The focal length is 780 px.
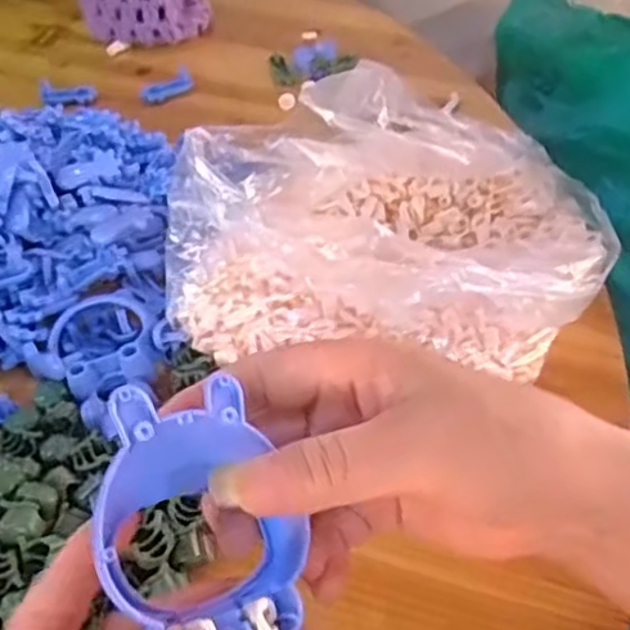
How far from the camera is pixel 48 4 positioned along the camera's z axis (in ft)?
2.377

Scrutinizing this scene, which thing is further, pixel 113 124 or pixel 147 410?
pixel 113 124

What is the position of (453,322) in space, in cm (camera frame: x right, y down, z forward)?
(6.7, 0.4, 37.9)

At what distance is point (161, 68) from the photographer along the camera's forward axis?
2.121 feet

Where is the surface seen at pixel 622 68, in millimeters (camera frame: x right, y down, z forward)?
(202, -161, 522)

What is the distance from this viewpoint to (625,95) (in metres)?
0.526

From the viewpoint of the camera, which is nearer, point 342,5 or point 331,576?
point 331,576

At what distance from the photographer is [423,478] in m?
0.214

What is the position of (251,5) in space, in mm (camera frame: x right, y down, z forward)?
(-58, -284, 745)

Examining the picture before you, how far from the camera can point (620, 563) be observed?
0.802ft

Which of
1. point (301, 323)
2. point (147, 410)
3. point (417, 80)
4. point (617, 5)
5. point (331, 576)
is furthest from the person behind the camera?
point (617, 5)

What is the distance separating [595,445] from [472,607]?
12.5cm

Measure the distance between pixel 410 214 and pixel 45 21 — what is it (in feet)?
1.419

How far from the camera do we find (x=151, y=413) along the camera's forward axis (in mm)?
210

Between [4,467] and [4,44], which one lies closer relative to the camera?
[4,467]

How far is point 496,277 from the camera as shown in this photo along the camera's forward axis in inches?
14.19

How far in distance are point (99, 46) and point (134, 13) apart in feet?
0.138

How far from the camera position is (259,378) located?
0.812 ft

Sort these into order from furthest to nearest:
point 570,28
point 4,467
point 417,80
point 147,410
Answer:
point 417,80
point 570,28
point 4,467
point 147,410

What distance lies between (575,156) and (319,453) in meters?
0.440

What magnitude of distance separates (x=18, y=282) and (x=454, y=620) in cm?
28.6

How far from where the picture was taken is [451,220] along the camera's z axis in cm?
45.8

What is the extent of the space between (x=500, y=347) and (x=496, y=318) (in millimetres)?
14
